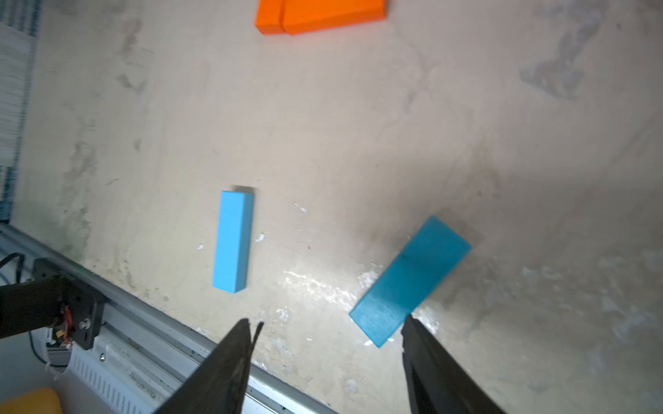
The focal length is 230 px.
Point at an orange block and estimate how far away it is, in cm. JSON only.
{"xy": [309, 15], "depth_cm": 19.5}
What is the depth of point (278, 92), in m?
0.220
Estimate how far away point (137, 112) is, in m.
0.303
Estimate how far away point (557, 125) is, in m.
0.141
